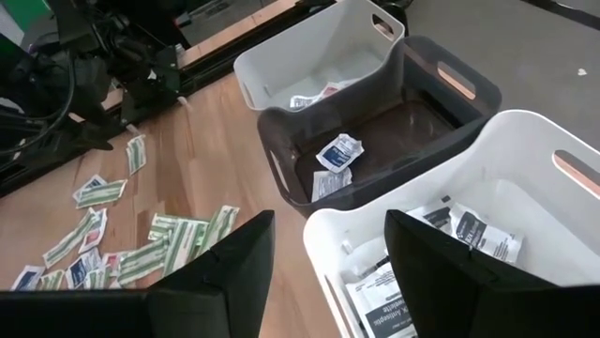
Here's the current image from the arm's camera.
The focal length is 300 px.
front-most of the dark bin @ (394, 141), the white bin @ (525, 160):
The white bin.
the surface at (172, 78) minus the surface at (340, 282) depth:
306 mm.
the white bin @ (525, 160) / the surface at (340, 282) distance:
178 mm.
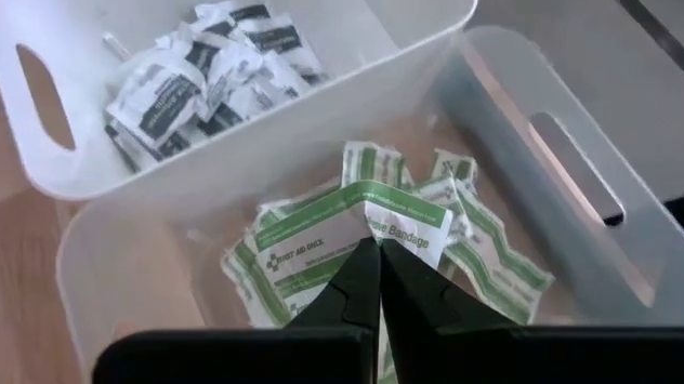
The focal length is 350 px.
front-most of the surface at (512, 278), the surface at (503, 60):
The surface at (503, 60).
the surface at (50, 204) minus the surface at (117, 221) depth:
72 mm.
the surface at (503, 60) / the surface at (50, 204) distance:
256 mm.
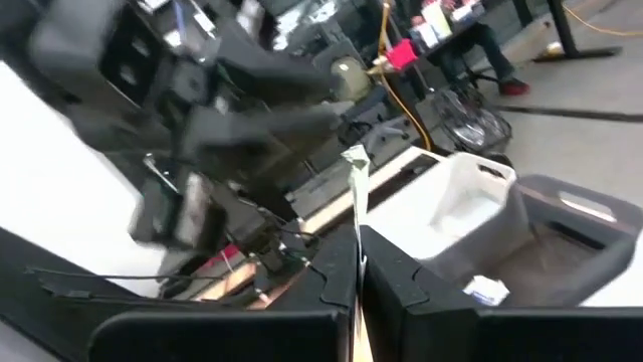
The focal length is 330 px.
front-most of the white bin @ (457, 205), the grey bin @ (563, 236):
The grey bin.
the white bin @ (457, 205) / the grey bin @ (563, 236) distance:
162 mm.
